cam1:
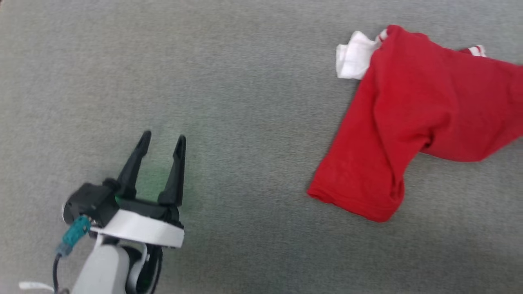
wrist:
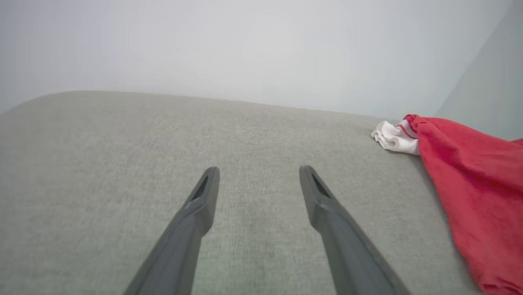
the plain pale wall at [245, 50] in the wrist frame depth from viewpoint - 46.3 cm.
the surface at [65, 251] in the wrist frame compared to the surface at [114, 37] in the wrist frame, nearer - The surface at [65, 251] in the wrist frame.
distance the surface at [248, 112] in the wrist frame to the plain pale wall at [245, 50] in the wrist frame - 21.1 cm.
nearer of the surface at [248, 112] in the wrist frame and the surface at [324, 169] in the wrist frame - The surface at [324, 169] in the wrist frame.
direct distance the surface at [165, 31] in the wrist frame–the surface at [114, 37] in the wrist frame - 10.8 cm.
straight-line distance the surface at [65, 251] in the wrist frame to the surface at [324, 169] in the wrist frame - 23.8 cm.
